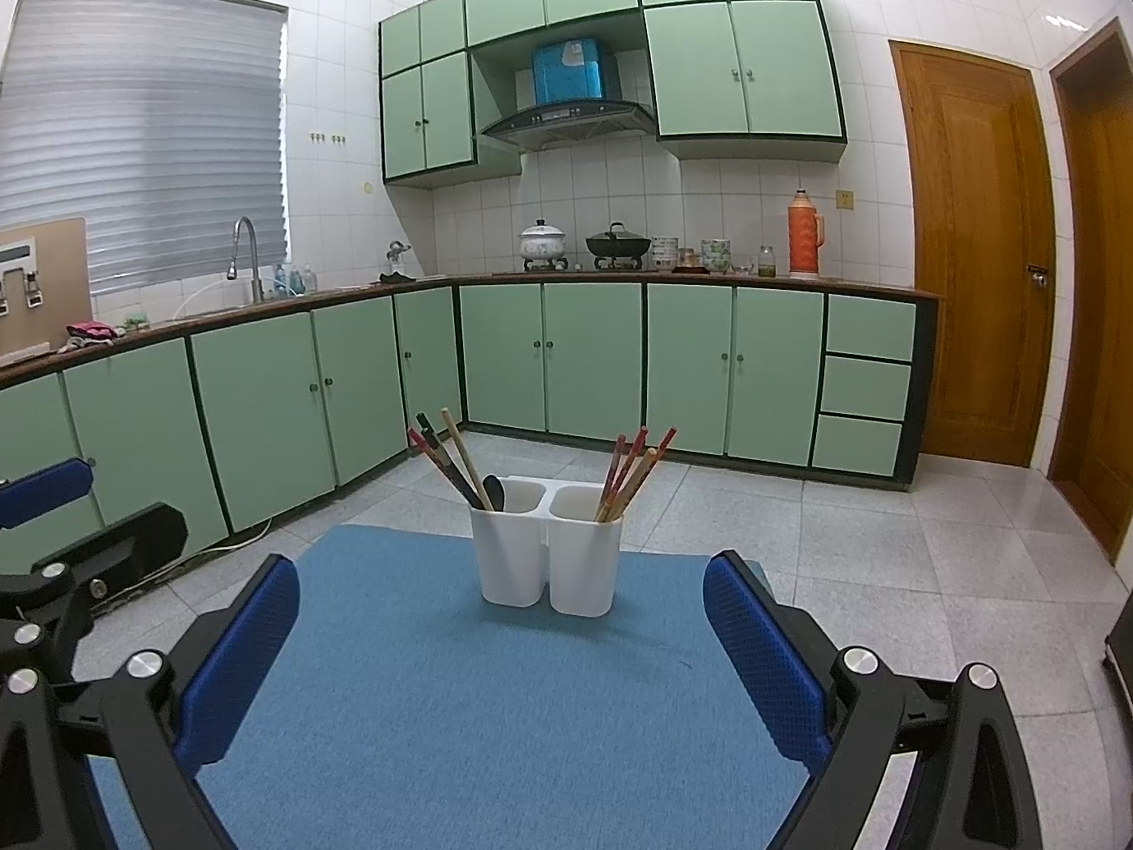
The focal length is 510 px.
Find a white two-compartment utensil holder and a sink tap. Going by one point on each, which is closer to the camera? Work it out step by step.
White two-compartment utensil holder: pixel (543, 540), depth ≈ 46.3 cm
Sink tap: pixel (256, 288), depth ≈ 185.0 cm
Compare the depths: 46.3 < 185.0
Closer: white two-compartment utensil holder
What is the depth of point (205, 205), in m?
1.699
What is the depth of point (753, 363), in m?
1.733
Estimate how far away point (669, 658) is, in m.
0.407
